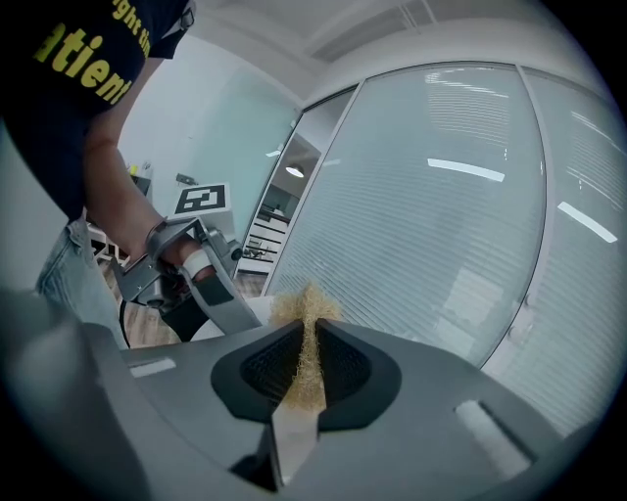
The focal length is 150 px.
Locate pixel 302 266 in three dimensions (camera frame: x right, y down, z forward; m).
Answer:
(-0.060, 0.104, 0.820)

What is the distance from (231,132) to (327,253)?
1.515 m

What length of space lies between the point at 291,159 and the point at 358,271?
251.7 cm

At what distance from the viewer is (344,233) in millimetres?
659

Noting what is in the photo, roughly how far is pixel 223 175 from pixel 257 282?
4.833 feet

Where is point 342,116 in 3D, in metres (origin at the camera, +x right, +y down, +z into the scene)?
(0.212, -0.945, 0.838)

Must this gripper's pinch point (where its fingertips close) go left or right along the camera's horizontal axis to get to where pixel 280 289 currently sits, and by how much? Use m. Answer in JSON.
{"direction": "left", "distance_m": 0.203}

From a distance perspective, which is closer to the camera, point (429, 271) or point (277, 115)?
point (429, 271)

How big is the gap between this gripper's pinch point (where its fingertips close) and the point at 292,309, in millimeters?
11

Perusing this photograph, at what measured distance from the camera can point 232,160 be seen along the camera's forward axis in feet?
4.112

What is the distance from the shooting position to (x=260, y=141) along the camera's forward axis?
1.329 metres

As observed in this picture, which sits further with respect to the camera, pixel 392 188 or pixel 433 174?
pixel 392 188

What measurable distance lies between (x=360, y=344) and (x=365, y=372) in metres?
0.015

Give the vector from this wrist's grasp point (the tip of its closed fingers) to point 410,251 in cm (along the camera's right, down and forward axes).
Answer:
(33.7, -4.1, 33.5)

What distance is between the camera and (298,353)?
0.096 m

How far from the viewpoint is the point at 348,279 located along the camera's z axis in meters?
0.597

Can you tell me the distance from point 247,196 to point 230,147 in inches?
21.55

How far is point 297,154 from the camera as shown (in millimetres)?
2205

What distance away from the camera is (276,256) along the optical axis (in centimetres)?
101.6

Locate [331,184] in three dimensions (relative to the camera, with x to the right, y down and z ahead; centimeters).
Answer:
(10.5, -35.8, 78.2)

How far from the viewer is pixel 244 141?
1234 mm

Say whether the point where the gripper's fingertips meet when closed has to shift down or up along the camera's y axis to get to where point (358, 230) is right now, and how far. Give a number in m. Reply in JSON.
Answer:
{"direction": "up", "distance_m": 0.129}

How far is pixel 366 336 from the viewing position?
0.075m

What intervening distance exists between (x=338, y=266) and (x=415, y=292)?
12.95 inches

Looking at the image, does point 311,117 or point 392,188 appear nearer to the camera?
point 392,188

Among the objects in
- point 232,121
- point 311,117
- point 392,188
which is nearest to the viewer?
point 392,188

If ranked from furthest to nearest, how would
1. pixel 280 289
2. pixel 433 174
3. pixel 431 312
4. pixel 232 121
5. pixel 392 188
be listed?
pixel 232 121 → pixel 280 289 → pixel 392 188 → pixel 433 174 → pixel 431 312
